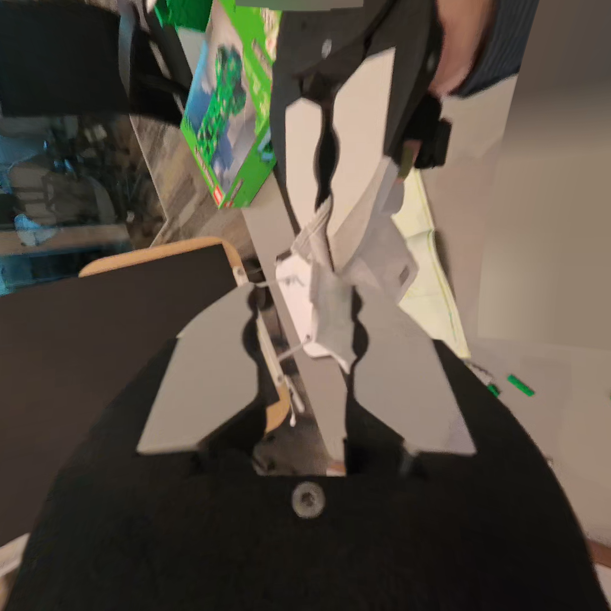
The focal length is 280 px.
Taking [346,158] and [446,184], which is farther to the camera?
[446,184]

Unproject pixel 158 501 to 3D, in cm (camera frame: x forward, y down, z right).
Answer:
(5.0, 3.5, -2.6)

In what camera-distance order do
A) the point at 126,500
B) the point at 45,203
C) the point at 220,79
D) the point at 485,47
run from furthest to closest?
1. the point at 45,203
2. the point at 220,79
3. the point at 485,47
4. the point at 126,500

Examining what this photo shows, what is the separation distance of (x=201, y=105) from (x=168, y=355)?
0.63 m

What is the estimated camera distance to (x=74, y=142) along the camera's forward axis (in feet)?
9.15

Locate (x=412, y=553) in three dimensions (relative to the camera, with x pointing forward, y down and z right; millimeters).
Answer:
(44, 39, 17)

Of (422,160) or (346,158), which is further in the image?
(422,160)

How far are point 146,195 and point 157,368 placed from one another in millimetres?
3272

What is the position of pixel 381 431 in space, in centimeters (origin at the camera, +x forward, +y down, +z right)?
(6.7, 3.0, 1.8)

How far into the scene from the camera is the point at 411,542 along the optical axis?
0.147ft

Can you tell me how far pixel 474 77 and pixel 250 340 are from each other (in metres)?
0.20

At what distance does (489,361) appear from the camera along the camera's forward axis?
386mm

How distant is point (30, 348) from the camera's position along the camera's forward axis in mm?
354

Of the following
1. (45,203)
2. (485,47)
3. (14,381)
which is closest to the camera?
(485,47)

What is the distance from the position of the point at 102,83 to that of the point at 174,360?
137.2 centimetres

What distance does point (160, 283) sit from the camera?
0.42 metres

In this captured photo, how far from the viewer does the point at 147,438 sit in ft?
0.21

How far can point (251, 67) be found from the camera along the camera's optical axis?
0.43m

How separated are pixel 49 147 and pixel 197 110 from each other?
3407mm

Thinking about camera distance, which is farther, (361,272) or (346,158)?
(361,272)

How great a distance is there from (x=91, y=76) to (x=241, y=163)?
94.4 centimetres

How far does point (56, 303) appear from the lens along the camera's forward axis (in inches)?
14.59

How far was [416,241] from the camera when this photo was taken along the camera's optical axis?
1.292ft
